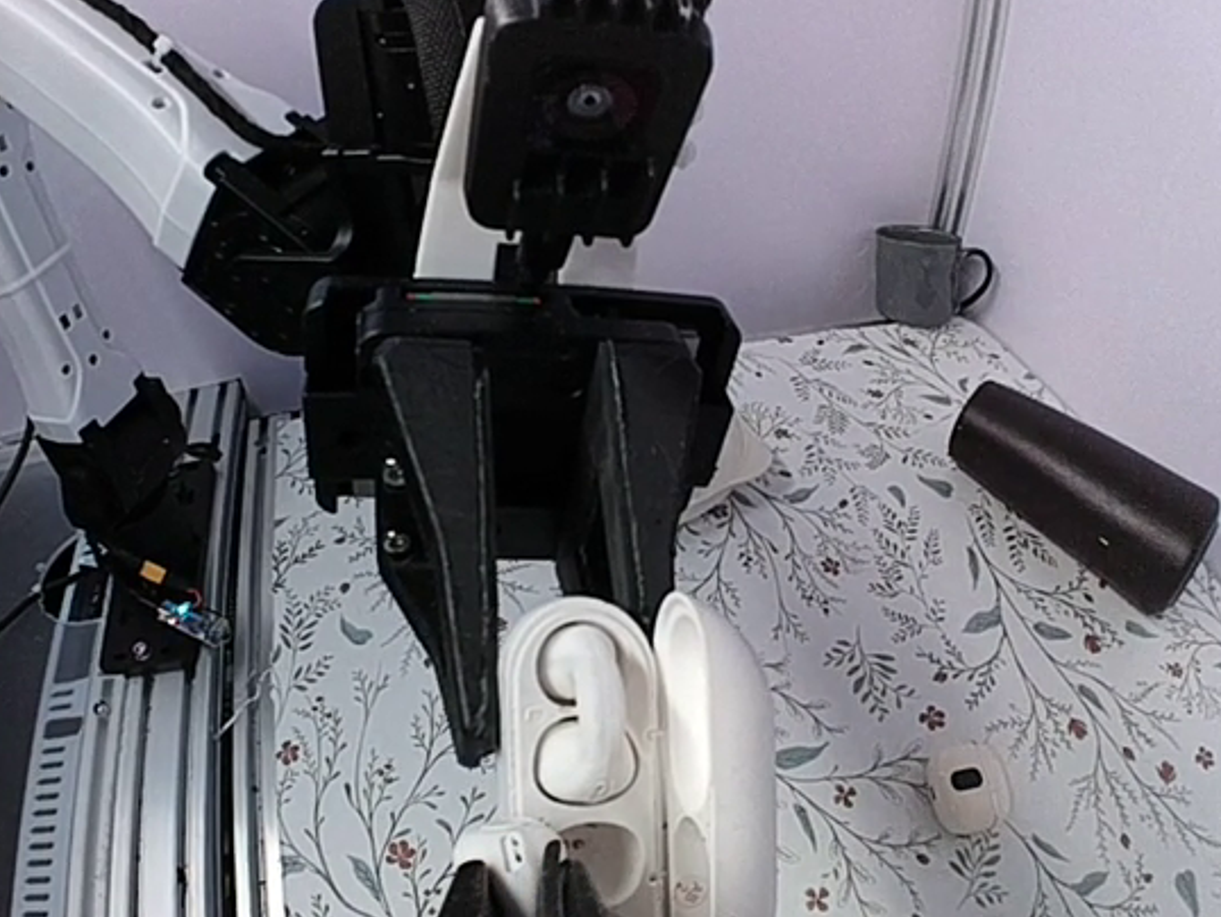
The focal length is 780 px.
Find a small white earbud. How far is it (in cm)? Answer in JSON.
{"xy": [584, 759], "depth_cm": 10.6}
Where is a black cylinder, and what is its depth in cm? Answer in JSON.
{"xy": [1133, 520], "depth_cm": 40.3}
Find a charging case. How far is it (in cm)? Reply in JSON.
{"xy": [679, 852], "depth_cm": 10.1}
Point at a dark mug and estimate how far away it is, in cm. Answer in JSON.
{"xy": [922, 259], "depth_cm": 65.9}
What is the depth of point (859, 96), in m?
0.605
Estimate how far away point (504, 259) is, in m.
0.171
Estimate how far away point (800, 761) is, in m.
0.392
